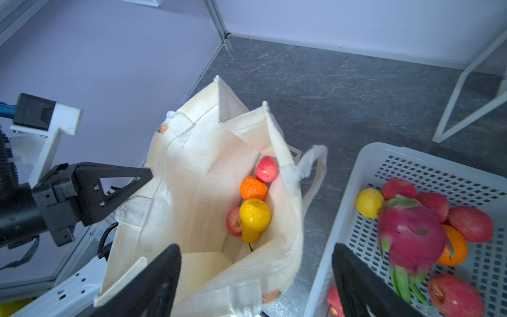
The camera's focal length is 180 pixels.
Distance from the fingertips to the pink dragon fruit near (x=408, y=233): 0.307 m.
